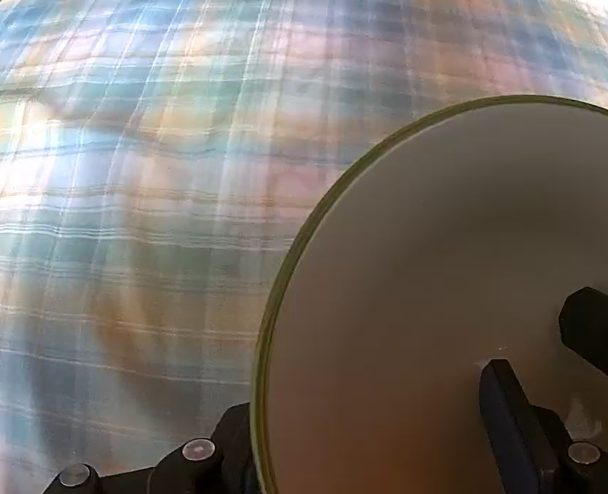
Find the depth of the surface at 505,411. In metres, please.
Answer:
0.086
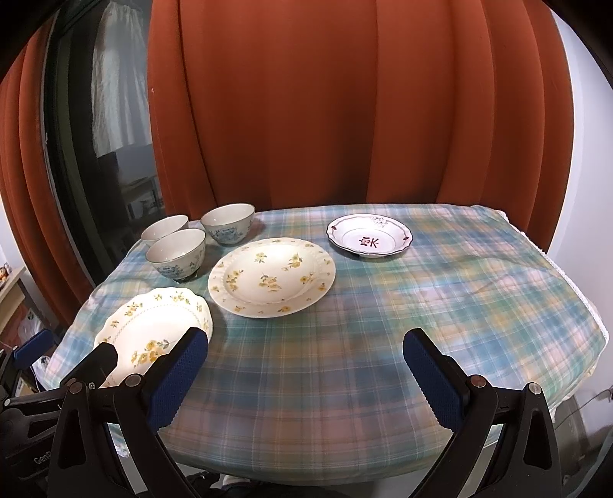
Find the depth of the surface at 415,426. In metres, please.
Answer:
0.174
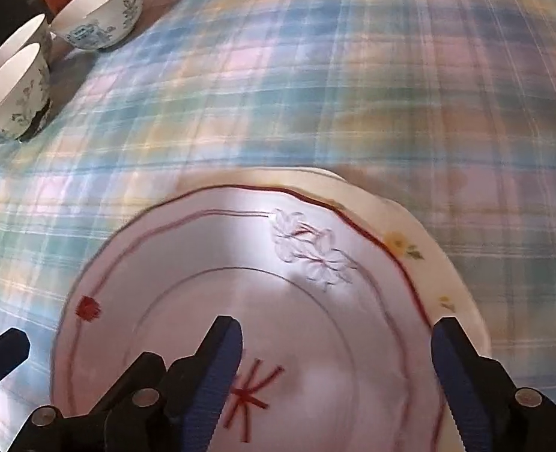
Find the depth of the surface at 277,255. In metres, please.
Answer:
0.164
